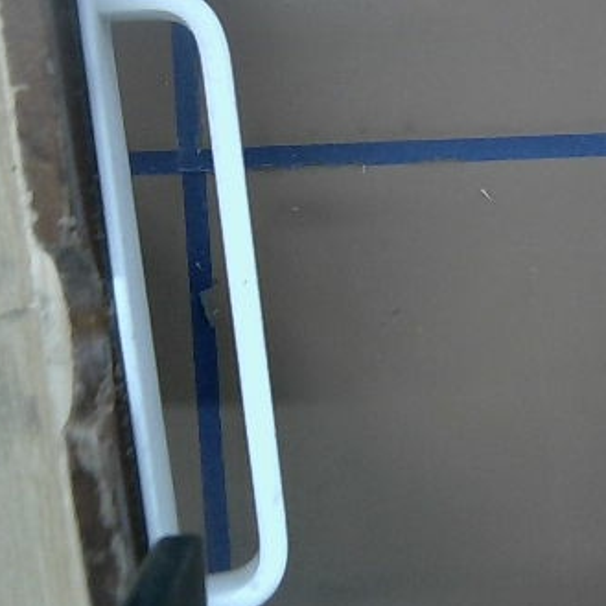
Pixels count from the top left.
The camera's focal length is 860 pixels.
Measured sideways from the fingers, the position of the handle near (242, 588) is 2.1 inches to the left.
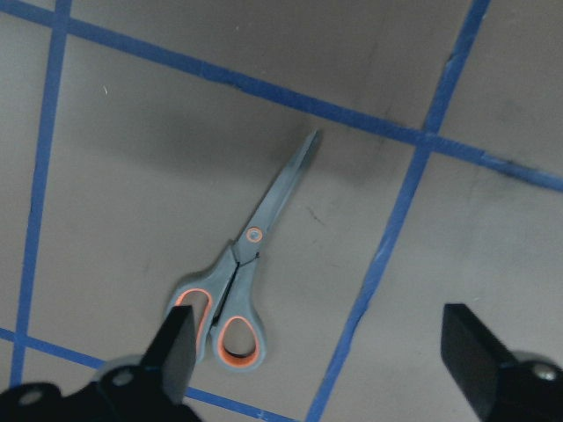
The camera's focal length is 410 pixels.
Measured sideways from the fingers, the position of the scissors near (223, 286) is 2.4 inches to the left.
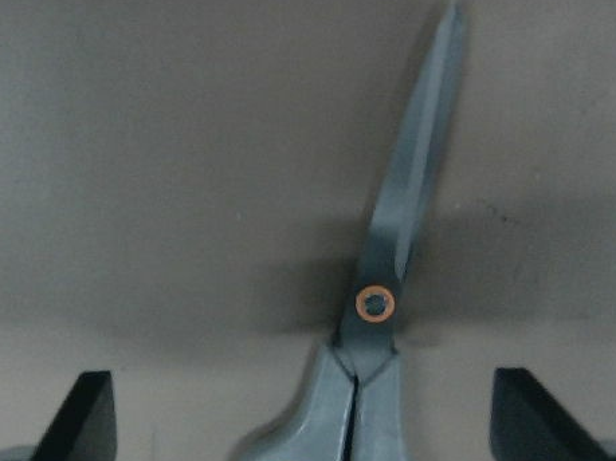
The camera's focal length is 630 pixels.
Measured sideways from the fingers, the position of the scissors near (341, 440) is 0.6 inches to the right.
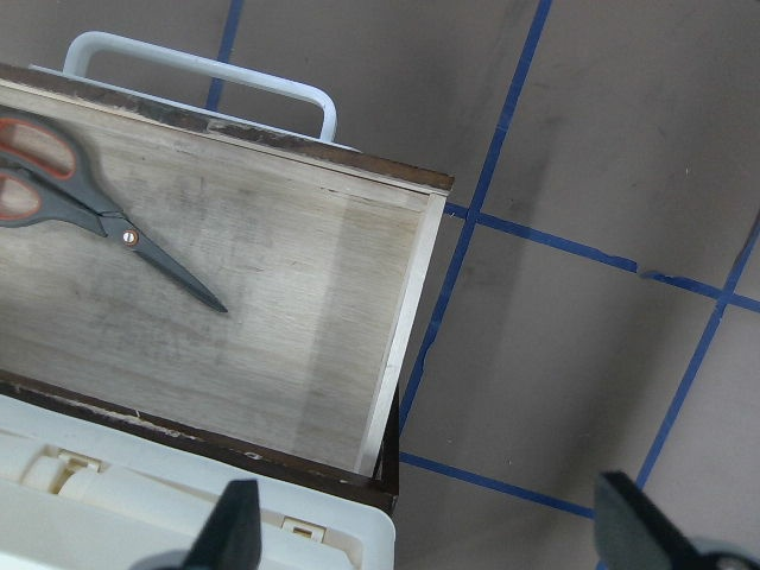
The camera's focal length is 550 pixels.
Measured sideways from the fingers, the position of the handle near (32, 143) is 9.7 inches to the left.
